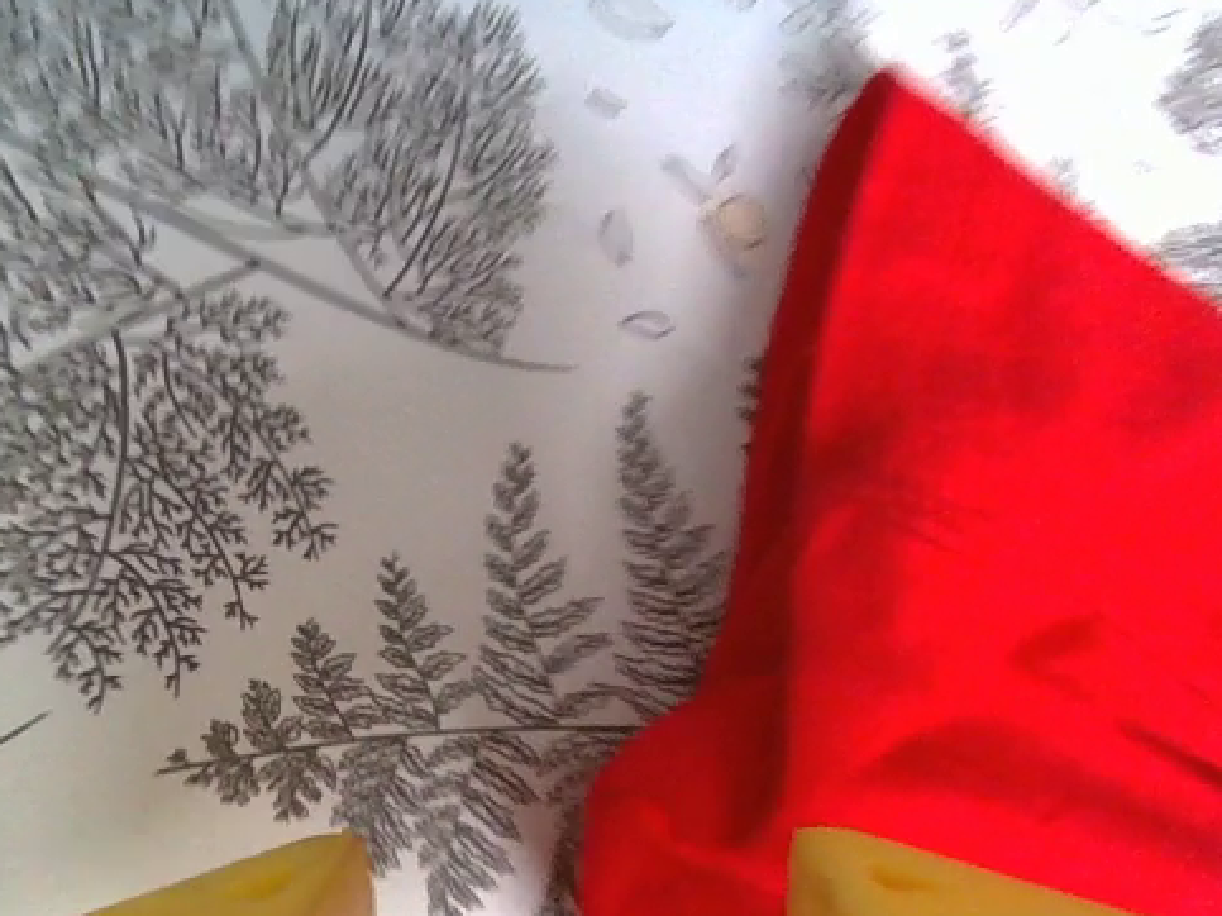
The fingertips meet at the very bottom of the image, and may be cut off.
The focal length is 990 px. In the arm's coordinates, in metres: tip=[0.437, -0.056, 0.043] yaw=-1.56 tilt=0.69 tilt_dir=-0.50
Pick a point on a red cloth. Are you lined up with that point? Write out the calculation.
Red cloth: at (1041, 638)
Spot straight below the gripper: (499, 831)
Offset right in the image ≈ 0.080 m
Offset up in the image ≈ 0.022 m
Image right, in the arm's axes = (cos(yaw), sin(yaw)) = (cos(-1.56), sin(-1.56)) = (0.011, -1.000)
Image up, in the arm's axes = (-sin(yaw), cos(yaw)) = (1.000, 0.011)
Move = offset right × image right + offset up × image up = 0.080 × (0.011, -1.000) + 0.022 × (1.000, 0.011) = (0.023, -0.080) m
New position = tip + move = (0.437, -0.056) + (0.023, -0.080) = (0.460, -0.136) m
Distance to move = √(0.023² + (-0.080)²) = 0.083 m
Lined up (within 0.02 m)? 0.083 ≥ 0.02, so no
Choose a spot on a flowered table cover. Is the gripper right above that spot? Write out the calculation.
Flowered table cover: at (259, 292)
Spot straight below the gripper: (499, 831)
Offset right in the image ≈ -0.029 m
Offset up in the image ≈ 0.063 m
Image right, in the arm's axes = (cos(yaw), sin(yaw)) = (cos(-1.56), sin(-1.56)) = (0.011, -1.000)
Image up, in the arm's axes = (-sin(yaw), cos(yaw)) = (1.000, 0.011)
Move = offset right × image right + offset up × image up = -0.029 × (0.011, -1.000) + 0.063 × (1.000, 0.011) = (0.063, 0.030) m
New position = tip + move = (0.437, -0.056) + (0.063, 0.030) = (0.500, -0.026) m
Distance to move = √(0.063² + 0.030²) = 0.070 m
Lined up (within 0.02 m)? 0.070 ≥ 0.02, so no
